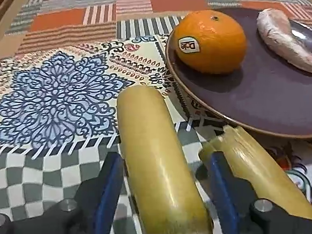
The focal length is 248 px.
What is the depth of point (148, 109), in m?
0.16
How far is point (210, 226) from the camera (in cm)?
11.4
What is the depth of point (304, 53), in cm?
21.7
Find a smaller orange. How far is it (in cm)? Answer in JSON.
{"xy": [212, 41], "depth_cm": 18.4}
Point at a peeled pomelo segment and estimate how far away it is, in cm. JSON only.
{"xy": [288, 46], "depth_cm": 22.1}
